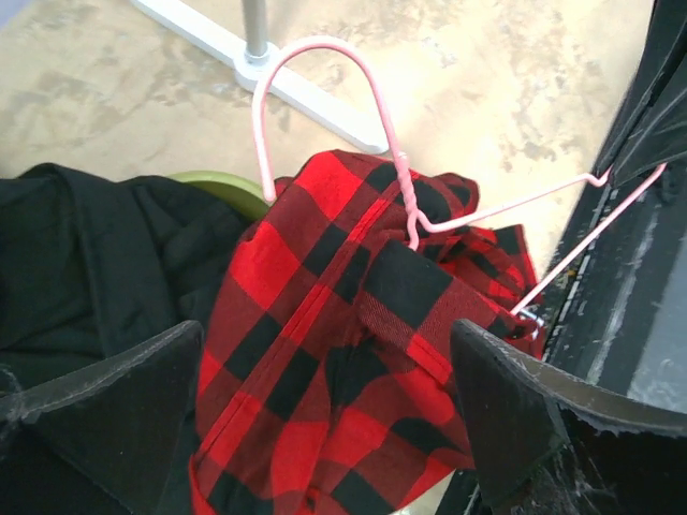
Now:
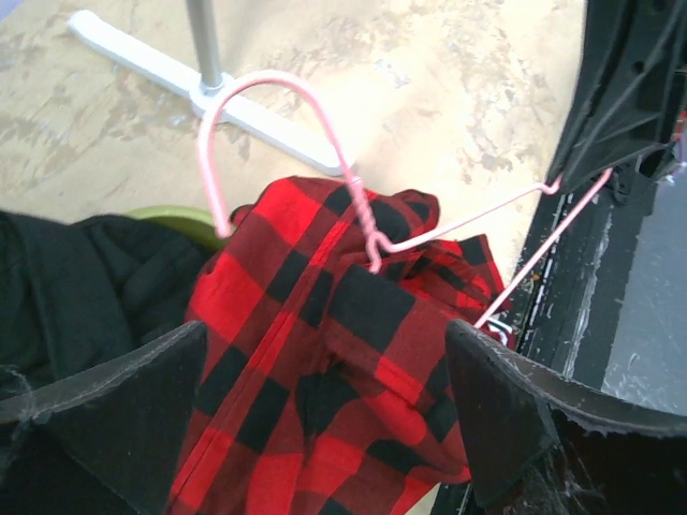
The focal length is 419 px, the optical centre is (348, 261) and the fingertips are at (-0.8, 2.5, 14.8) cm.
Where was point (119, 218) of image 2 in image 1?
[163, 179]
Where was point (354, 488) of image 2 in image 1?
[376, 463]
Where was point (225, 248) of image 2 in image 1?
[266, 217]
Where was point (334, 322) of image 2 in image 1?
[368, 297]
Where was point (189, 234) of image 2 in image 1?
[228, 201]
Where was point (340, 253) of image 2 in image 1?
[379, 231]
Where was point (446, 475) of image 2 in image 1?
[467, 459]
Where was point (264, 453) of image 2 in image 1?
[291, 420]
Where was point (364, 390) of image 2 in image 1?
[394, 365]
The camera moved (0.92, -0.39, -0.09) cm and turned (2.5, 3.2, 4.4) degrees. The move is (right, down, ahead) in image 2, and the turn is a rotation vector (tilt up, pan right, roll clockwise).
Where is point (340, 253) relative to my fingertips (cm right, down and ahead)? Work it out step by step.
Match in image 1: (379, 231)
Lens distortion: small
Without the rotation = (379, 231) rotated by (-2.5, -3.2, -4.4) degrees = (354, 248)
Shift in x = 354 - 340 = 14 px
Pixels from centre = 354 - 348 = 6 px
Depth = (focal length * move right - pixels from centre * move ahead) / shift = (419 * 0.92 - 6 * (-0.09)) / 14 = (385.48 - (-0.54)) / 14 = 386.02 / 14 = 27.6 cm
Right of the camera = (x - centre x) * depth / focal length = (340 - 348) * 27.6 / 419 = -0.5 cm
Down from the camera = (y - centre y) * depth / focal length = (253 - 261) * 27.6 / 419 = -0.5 cm
Offset = (right, down, depth) - fingertips = (-0.5, -0.5, 27.6) - (-0.8, 2.5, 14.8) = (0.3, -3.0, 12.8) cm
Between the fingers? no
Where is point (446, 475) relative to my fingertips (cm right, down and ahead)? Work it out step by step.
Match in image 1: (467, 459)
Lens distortion: small, but the shift is too small to rely on once the turn is undone
Estimated depth ≈ 24.1 cm
Right of the camera ≈ 5.7 cm
Down from the camera ≈ 12.5 cm
Offset = (right, down, depth) - fingertips = (5.7, 12.5, 24.1) - (-0.8, 2.5, 14.8) = (6.5, 10.0, 9.3) cm
Between the fingers? no
